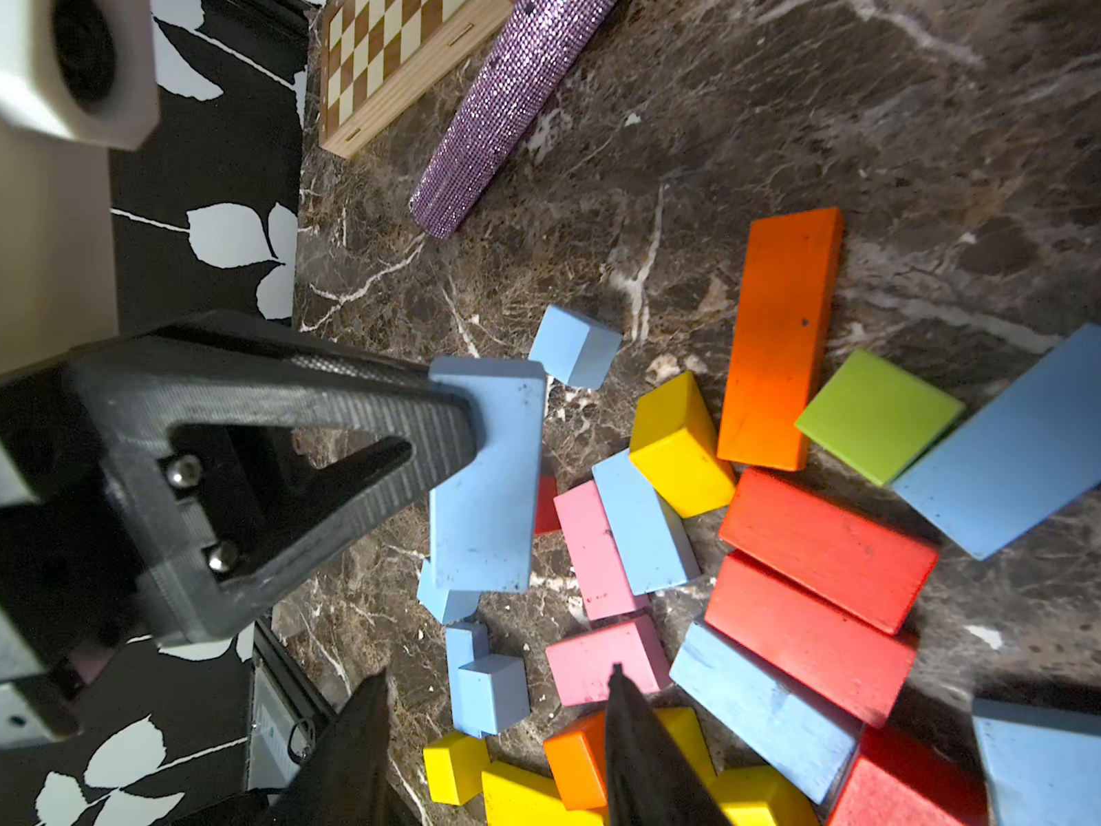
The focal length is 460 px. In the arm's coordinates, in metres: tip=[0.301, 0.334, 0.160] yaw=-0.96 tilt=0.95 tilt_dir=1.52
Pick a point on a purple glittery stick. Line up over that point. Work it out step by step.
Purple glittery stick: pixel (503, 107)
Spot straight below the gripper: (741, 579)
Error right in the image ~ -0.112 m
Error up in the image ~ 0.230 m
Image right, in the arm's axes = (cos(yaw), sin(yaw)) = (cos(-0.96), sin(-0.96)) = (0.574, -0.819)
Image up, in the arm's axes = (-sin(yaw), cos(yaw)) = (0.819, 0.574)
Move = error right * image right + error up * image up = -0.112 * (0.574, -0.819) + 0.230 * (0.819, 0.574) = (0.124, 0.224) m
New position = tip + move = (0.301, 0.334) + (0.124, 0.224) = (0.425, 0.558) m
Distance to move = sqrt(0.124**2 + 0.224**2) = 0.256 m
Lined up before the move (within 0.02 m)? 0.256 >= 0.02, so no
